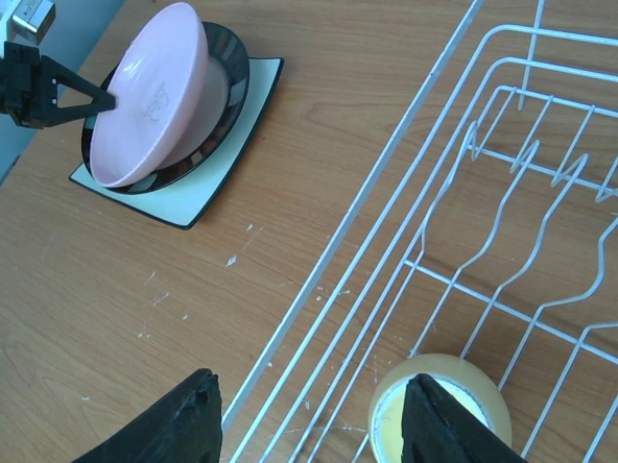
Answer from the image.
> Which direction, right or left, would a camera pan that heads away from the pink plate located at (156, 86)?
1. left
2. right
2.
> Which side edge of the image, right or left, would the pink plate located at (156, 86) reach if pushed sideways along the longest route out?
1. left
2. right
2.
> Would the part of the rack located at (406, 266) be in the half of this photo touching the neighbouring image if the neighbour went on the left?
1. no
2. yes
1.
